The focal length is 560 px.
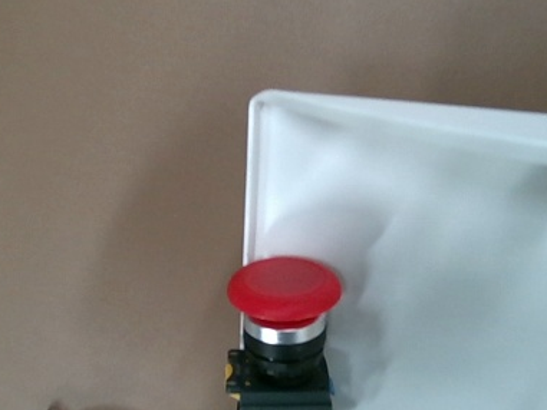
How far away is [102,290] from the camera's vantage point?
1.320 feet

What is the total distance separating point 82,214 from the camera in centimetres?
38.3

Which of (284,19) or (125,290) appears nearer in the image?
(284,19)

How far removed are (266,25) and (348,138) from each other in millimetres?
159

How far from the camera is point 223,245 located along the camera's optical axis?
0.372 meters

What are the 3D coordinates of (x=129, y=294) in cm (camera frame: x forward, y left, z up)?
(39.9, 10.5, -6.5)

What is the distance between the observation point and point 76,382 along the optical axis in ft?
1.438

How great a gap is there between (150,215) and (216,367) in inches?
4.95

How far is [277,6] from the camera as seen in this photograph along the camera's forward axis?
1.030 ft

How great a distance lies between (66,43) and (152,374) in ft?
0.808

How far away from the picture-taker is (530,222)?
18.7 centimetres

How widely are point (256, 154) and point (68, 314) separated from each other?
0.288m

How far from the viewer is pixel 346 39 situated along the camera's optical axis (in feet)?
1.029

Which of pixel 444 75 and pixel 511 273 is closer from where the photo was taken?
pixel 511 273

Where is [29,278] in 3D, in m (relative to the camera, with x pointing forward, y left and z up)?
(0.411, 0.184, -0.056)

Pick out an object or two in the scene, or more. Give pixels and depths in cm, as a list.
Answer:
- button (283, 370): 19.1 cm

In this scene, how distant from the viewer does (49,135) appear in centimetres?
36.7

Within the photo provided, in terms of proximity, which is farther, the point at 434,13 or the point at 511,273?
the point at 434,13
